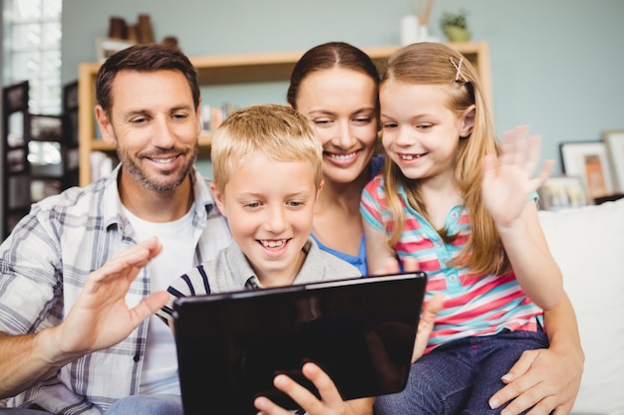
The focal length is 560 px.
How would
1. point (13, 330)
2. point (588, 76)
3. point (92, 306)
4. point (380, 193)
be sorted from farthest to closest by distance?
point (588, 76), point (380, 193), point (13, 330), point (92, 306)

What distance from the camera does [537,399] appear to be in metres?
1.11

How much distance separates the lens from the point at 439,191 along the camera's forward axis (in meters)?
1.50

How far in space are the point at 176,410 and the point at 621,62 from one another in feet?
11.6

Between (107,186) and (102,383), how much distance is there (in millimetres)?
532

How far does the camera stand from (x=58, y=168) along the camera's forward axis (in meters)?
4.19

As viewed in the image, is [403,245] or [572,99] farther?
[572,99]

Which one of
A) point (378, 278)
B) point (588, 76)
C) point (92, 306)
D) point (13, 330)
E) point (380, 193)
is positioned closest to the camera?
point (378, 278)

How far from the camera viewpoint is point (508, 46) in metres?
3.58

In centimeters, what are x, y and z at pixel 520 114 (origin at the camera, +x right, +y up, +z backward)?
(135, 60, -359)

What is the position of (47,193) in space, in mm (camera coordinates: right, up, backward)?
(-1868, 99, -3928)

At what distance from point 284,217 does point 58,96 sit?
403 cm

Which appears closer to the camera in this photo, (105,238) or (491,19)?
(105,238)

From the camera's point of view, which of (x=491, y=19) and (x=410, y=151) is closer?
(x=410, y=151)

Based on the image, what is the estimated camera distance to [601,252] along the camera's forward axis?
1477 mm

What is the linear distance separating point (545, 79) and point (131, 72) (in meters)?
2.86

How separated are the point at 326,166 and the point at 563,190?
7.11ft

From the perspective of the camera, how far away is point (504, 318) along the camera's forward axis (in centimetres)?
137

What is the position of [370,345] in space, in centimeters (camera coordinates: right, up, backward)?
(9, -23, -91)

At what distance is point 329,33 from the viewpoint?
12.0ft

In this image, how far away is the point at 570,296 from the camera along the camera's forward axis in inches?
57.2

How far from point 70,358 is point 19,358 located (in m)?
0.12

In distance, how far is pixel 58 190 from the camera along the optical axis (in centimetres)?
393
